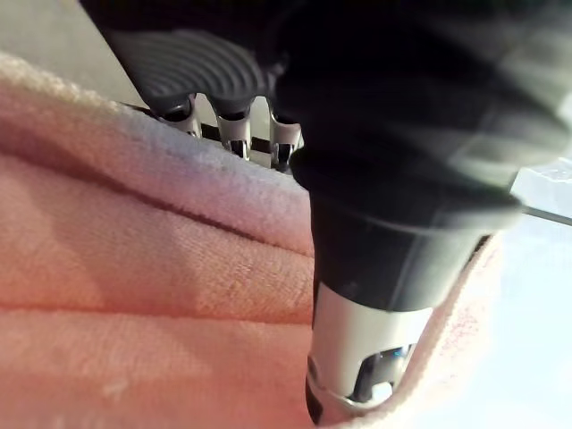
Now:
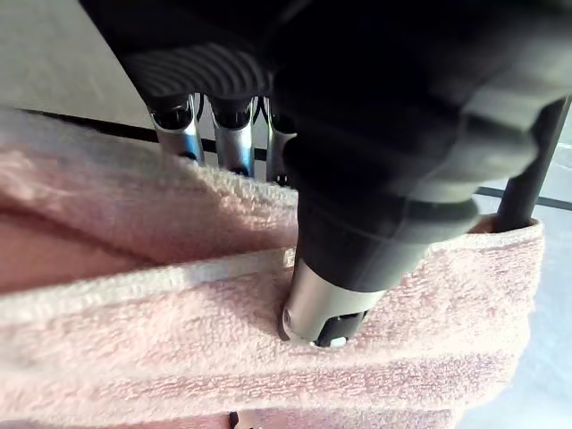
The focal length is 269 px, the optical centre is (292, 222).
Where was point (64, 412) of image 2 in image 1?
out of view
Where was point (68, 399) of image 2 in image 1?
out of view
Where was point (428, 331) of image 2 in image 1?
hidden
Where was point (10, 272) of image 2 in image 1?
out of view
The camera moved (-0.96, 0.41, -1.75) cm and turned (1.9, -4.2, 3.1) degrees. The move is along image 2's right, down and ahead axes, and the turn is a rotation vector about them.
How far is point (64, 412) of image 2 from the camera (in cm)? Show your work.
Match in image 1: out of view, so can't triangulate
Depth by eye ~ 11.9 cm
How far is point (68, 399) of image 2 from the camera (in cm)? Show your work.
Match in image 1: out of view, so can't triangulate
Depth by eye ~ 11.8 cm
